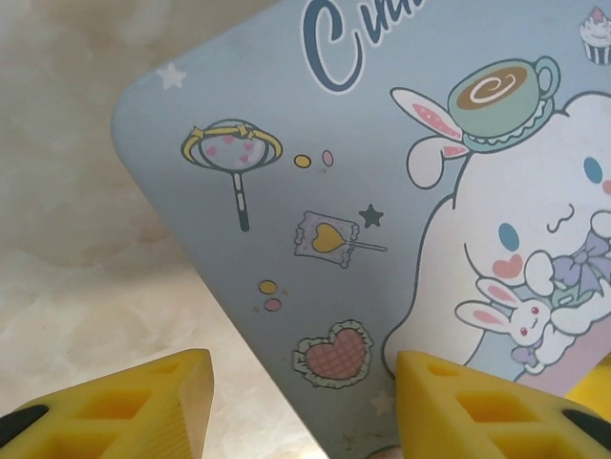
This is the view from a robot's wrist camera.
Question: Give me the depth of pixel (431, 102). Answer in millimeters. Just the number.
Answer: 98

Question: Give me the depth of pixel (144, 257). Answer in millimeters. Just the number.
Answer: 150

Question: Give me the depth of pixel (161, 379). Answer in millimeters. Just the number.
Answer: 74

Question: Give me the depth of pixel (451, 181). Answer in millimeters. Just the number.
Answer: 99

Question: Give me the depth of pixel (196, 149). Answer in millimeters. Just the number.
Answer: 92

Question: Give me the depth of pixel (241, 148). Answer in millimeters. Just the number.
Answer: 93

